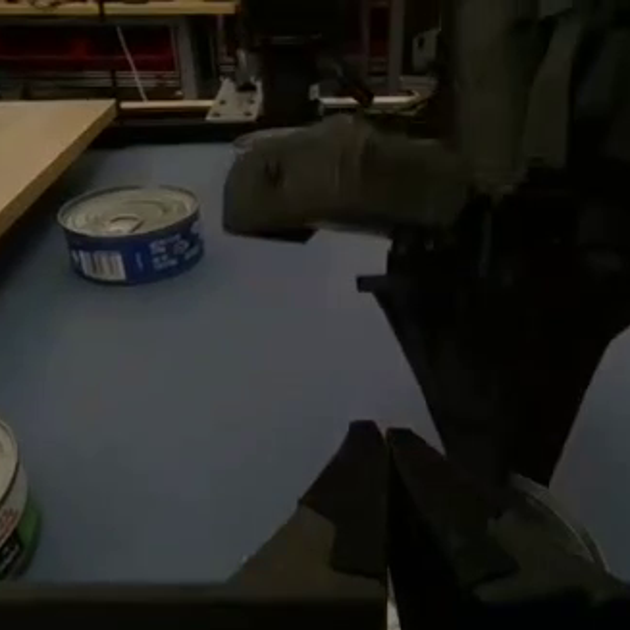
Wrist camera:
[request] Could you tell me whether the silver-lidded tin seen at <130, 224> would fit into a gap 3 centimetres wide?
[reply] No
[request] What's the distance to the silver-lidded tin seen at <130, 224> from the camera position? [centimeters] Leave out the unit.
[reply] 37.2
